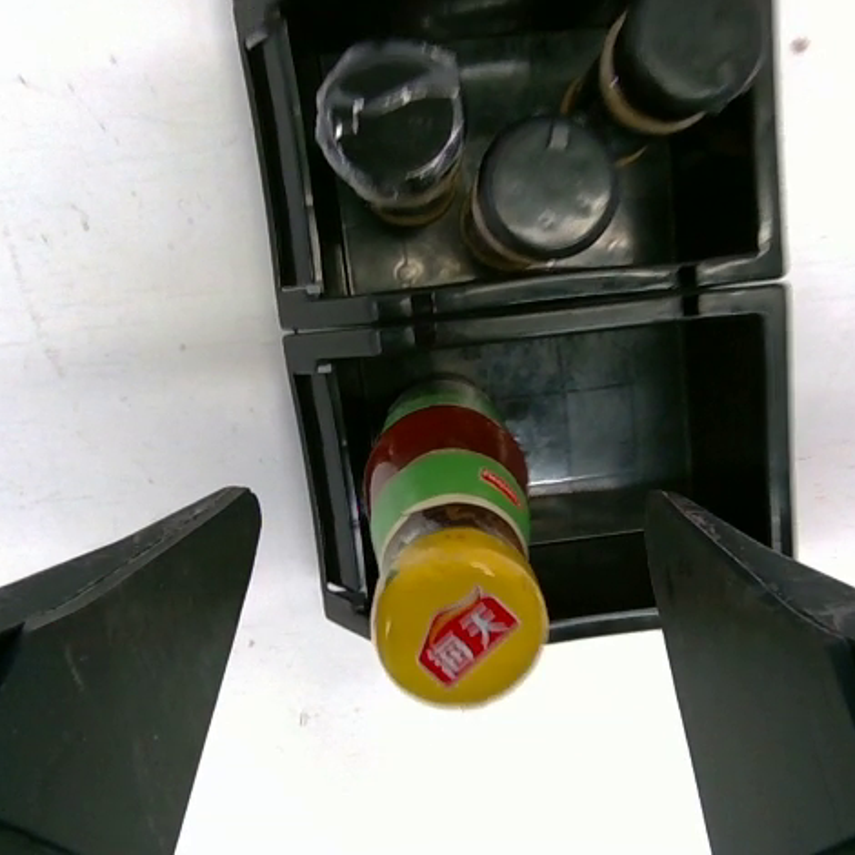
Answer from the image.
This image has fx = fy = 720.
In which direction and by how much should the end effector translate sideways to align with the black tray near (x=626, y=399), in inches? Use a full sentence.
The left/right gap between the gripper fingers and the black tray near (x=626, y=399) measures 2.9 inches right.
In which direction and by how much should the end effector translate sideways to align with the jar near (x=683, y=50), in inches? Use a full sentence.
The left/right gap between the gripper fingers and the jar near (x=683, y=50) measures 2.5 inches right.
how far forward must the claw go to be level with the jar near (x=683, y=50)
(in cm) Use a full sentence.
In the pointing direction, the distance still to close between the jaws and the jar near (x=683, y=50) is 12.5 centimetres.
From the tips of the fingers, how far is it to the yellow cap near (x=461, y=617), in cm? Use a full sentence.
Right now, the yellow cap near (x=461, y=617) is 2.6 centimetres from the gripper tips.
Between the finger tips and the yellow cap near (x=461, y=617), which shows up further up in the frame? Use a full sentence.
In the frame, the finger tips appear further up.
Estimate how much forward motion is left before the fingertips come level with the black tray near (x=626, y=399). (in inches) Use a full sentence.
Along the tool axis, the black tray near (x=626, y=399) sits beyond the tool tip by 5.2 inches.
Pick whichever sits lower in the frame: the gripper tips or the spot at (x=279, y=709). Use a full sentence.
The spot at (x=279, y=709) is lower in the frame.
